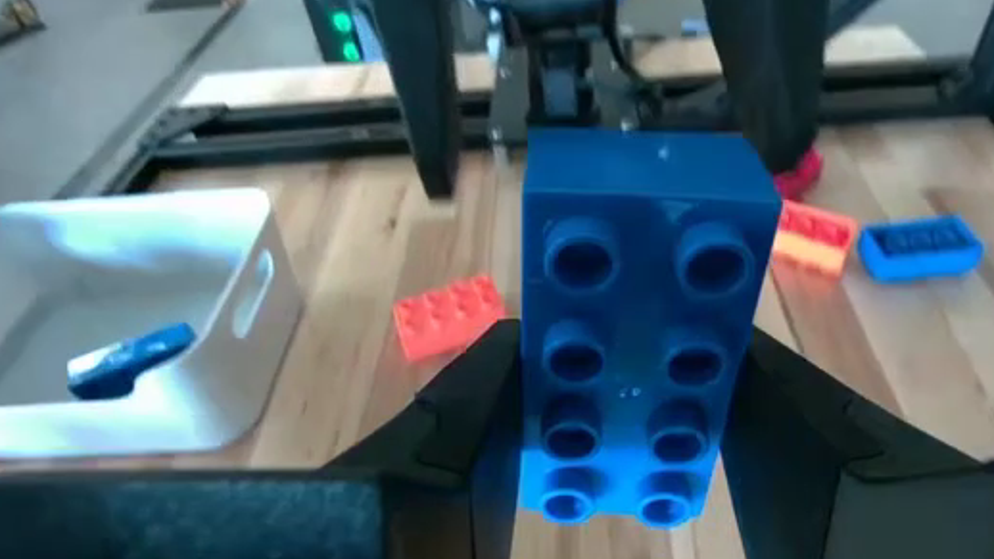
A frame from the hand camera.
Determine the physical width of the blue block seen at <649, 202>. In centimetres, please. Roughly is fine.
~3 centimetres.
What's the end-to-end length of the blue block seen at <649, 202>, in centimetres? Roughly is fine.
~6 centimetres.
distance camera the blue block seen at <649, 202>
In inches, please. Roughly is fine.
~3 inches.
